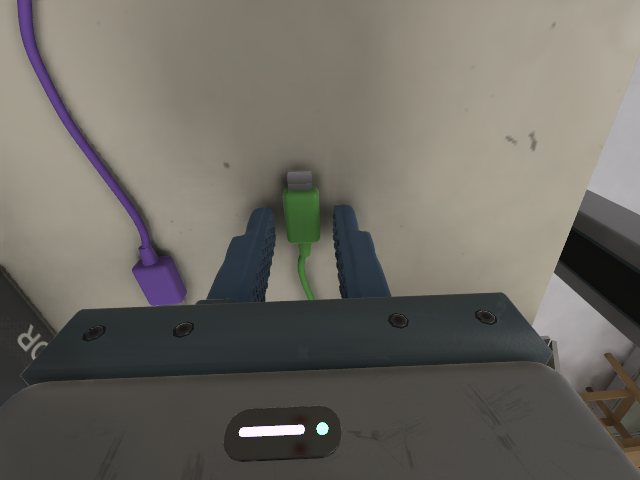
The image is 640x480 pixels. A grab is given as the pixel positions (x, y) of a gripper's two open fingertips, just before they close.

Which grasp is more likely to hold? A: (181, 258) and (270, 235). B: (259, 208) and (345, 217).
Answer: B

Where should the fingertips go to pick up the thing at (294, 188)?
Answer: [[261, 247], [355, 225]]

